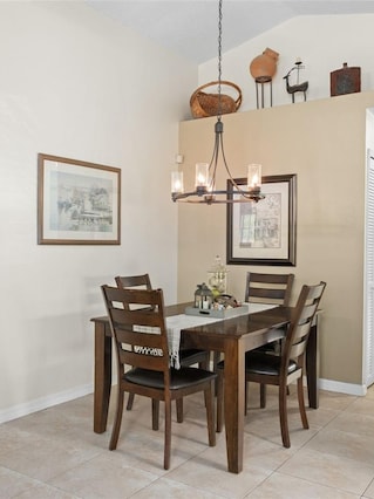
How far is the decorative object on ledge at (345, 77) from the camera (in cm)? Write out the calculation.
Edges: (345, 62), (345, 94)
True size ≈ 27.4 cm
Size in the image = 94 - 62 = 32 px
Focal length ≈ 520 px
Depth = focal length * true size / size in the image = 520 * 27.4 / 32 = 445.2 cm
